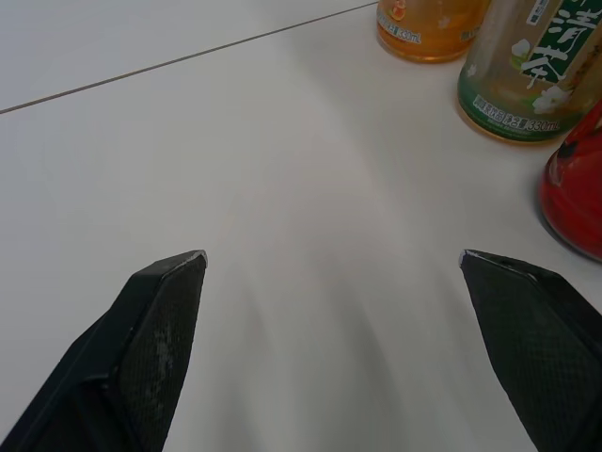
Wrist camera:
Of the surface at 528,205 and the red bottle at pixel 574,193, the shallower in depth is the red bottle at pixel 574,193.
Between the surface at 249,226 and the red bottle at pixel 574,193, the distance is 13.5 centimeters.
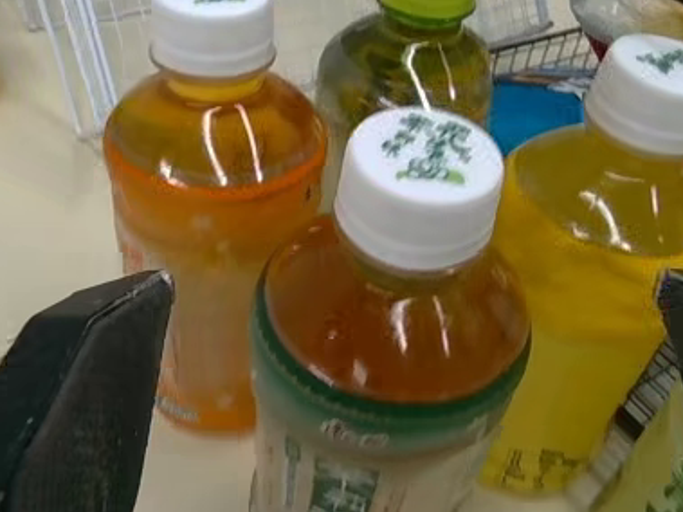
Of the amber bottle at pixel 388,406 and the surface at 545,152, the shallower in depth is the amber bottle at pixel 388,406.
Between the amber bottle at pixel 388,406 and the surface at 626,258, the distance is 7.4 centimeters.
